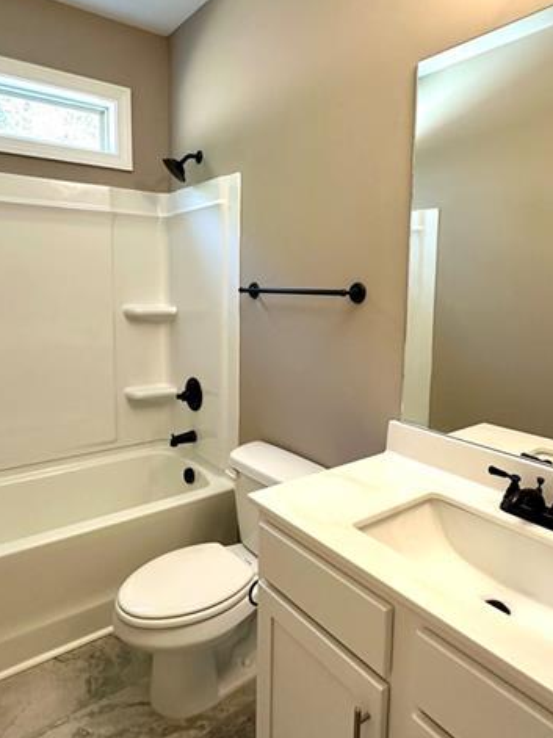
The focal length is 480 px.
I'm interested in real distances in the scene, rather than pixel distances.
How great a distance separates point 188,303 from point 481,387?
1578 mm

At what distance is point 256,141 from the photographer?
1.84 m

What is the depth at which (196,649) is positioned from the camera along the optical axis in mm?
1487

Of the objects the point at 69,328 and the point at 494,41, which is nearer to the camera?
the point at 494,41

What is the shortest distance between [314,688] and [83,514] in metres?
1.75

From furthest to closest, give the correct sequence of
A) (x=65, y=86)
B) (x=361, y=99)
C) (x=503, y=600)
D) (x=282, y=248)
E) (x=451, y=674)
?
1. (x=65, y=86)
2. (x=282, y=248)
3. (x=361, y=99)
4. (x=503, y=600)
5. (x=451, y=674)

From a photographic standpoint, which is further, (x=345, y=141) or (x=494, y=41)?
(x=345, y=141)

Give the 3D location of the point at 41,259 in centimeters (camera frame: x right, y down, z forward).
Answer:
(-111, -53, 221)

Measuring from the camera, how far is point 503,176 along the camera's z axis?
1.14m

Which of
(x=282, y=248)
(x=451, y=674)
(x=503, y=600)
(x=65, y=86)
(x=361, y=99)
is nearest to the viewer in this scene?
(x=451, y=674)

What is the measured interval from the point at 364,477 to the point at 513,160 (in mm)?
850

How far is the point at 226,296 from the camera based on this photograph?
2.12 metres

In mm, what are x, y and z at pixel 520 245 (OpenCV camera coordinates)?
(571, -296, 1109)

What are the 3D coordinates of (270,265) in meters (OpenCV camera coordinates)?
(-0.03, -0.41, 1.84)

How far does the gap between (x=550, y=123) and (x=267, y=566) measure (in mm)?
1176

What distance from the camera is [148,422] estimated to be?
8.68 feet

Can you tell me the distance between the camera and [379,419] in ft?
4.96

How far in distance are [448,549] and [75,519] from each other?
192 cm

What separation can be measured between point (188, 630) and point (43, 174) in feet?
6.61

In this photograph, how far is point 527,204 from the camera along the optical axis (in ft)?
3.58

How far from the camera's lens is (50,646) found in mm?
1823

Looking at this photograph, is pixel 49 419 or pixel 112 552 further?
pixel 49 419

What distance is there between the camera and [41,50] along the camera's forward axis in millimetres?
2052
